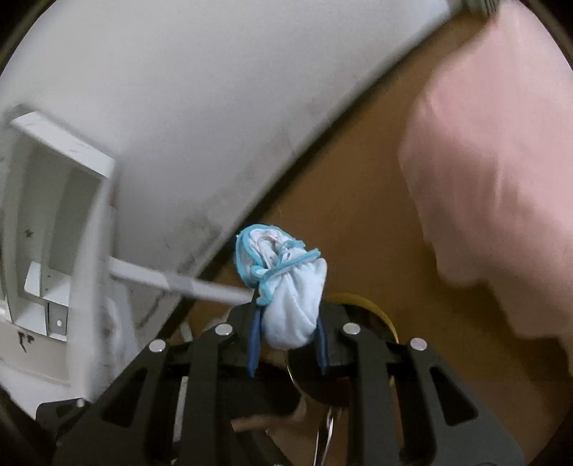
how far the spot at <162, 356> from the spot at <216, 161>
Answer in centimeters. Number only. 73.5
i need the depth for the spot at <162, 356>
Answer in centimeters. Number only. 6.5
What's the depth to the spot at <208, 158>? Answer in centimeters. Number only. 68.3
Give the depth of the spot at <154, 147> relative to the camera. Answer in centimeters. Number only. 54.3
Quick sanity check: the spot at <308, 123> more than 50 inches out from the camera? no
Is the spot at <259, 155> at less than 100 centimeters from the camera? yes
